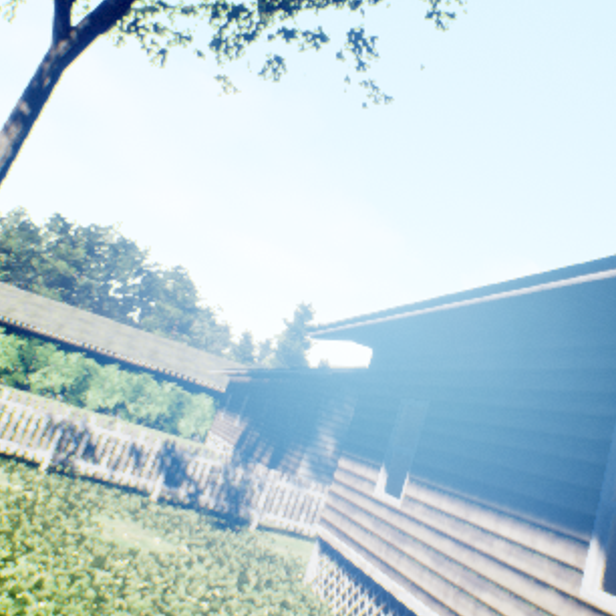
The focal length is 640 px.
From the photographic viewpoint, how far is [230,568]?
1139 centimetres

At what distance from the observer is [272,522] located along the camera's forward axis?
18.1 meters

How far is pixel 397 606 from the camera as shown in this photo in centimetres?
856

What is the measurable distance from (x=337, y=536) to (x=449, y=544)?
3728 millimetres

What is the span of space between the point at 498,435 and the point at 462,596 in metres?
1.83

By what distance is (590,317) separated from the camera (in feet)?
20.3

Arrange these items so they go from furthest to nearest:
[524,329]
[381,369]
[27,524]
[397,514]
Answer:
[381,369], [27,524], [397,514], [524,329]

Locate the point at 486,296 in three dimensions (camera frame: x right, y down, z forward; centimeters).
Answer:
(186, -11, 644)

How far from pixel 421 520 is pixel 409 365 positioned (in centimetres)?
289

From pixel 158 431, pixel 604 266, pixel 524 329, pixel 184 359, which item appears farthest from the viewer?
pixel 184 359

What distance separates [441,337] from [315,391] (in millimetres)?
12857

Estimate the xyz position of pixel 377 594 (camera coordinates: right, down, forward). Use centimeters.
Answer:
(104, 406, 920)

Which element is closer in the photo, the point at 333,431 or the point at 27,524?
the point at 27,524

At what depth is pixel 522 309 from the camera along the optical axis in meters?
6.70

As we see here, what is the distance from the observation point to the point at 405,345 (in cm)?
1113

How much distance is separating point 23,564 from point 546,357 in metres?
6.53

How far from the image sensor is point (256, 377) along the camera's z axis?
3236 centimetres

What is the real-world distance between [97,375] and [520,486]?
36.0m

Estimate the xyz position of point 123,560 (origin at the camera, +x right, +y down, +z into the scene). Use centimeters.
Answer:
(-258, 365, 985)

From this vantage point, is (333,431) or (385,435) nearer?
(385,435)

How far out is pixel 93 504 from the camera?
1277 cm

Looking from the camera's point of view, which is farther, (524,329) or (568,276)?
(524,329)

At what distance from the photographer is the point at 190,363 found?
151 ft
